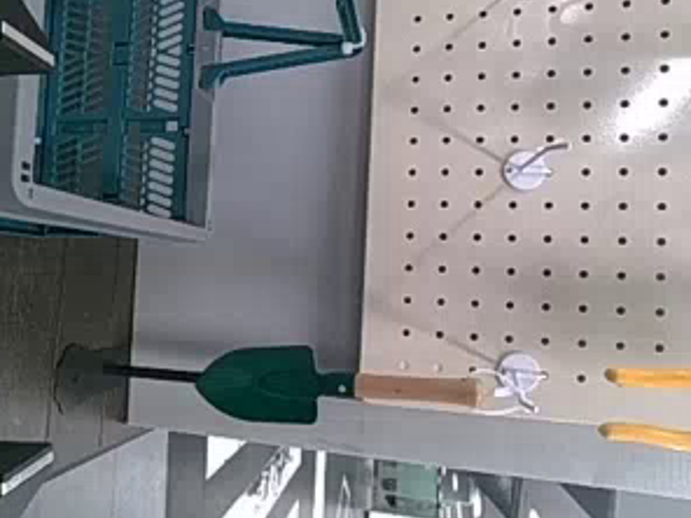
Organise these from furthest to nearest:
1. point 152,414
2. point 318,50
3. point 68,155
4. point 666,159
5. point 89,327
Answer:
point 152,414 → point 89,327 → point 666,159 → point 68,155 → point 318,50

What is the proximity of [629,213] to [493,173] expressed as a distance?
113mm

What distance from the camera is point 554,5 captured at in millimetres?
458

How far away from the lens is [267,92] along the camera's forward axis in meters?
0.53

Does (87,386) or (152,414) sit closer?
(87,386)

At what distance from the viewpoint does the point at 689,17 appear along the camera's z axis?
17.41 inches

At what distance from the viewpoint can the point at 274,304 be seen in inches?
20.30

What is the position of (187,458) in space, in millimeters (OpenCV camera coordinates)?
(-724, 918, 2251)

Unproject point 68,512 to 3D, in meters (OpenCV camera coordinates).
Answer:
(-0.830, 0.764, 1.436)

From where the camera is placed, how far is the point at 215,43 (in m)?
0.38

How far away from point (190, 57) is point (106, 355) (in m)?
0.31

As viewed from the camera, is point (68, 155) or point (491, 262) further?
point (491, 262)

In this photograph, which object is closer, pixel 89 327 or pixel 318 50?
pixel 318 50

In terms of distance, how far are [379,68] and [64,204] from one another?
1.120 feet

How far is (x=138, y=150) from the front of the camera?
15.11 inches

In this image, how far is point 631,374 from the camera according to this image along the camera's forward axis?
13.63 inches

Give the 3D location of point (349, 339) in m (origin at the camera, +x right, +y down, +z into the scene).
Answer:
(0.002, 0.080, 0.503)

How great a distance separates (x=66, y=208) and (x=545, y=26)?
0.42 meters

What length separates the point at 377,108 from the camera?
47.5 cm

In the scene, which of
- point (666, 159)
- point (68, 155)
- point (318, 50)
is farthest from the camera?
point (666, 159)

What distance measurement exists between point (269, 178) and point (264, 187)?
0.036 feet

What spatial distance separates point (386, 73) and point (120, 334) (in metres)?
0.38

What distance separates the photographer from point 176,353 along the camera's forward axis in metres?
0.53
